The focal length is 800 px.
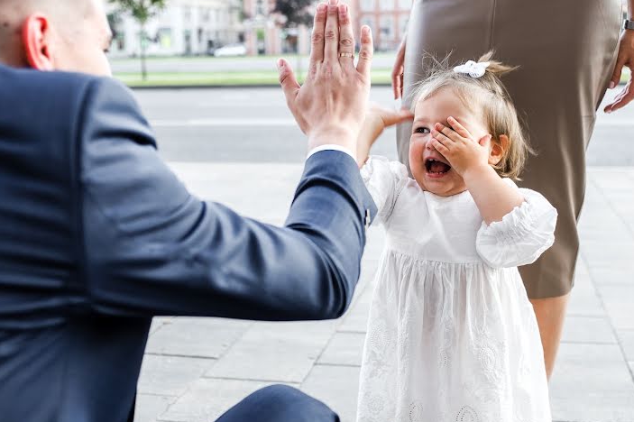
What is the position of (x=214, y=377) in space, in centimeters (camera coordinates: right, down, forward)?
(-40, 65, 311)

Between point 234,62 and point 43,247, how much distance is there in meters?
39.2

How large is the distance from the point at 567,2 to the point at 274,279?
1.26 m

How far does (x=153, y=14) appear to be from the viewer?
23.5 m

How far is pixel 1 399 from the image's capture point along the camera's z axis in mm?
1022

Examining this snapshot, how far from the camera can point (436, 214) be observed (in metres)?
1.92

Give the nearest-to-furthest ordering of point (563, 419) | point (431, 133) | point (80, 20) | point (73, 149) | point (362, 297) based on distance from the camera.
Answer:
1. point (73, 149)
2. point (80, 20)
3. point (431, 133)
4. point (563, 419)
5. point (362, 297)

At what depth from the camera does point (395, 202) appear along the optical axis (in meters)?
1.98

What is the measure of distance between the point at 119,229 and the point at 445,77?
1.13m

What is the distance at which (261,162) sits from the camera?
8.77m

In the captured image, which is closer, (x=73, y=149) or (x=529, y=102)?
(x=73, y=149)

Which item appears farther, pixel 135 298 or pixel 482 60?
pixel 482 60

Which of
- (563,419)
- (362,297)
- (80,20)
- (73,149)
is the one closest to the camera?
(73,149)

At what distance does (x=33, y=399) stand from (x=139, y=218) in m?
0.28

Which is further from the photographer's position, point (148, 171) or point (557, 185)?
point (557, 185)

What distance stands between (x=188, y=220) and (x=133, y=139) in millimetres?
128

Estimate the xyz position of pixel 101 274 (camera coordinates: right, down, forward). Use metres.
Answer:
(-0.27, 0.08, 1.01)

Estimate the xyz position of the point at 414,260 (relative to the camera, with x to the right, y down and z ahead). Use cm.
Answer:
(24, 12, 194)

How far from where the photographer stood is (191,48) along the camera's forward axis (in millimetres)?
78526

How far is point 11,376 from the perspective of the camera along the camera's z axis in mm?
1021

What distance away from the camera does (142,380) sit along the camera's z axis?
10.2 ft

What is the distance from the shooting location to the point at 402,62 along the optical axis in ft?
8.27

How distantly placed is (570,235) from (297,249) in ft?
4.08
